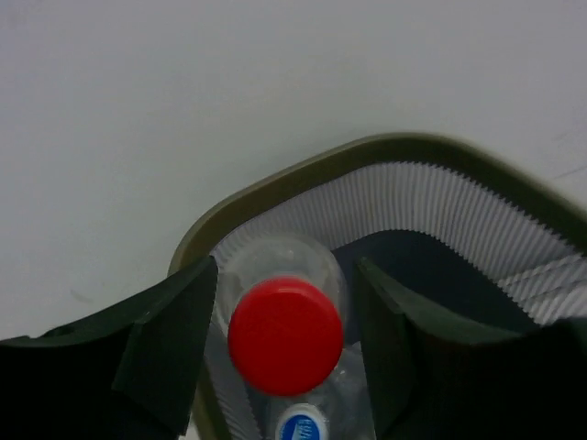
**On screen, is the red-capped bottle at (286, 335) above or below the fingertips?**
The red-capped bottle at (286, 335) appears below the fingertips in the picture.

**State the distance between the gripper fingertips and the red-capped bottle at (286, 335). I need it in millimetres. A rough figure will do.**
Looks like 34 millimeters.

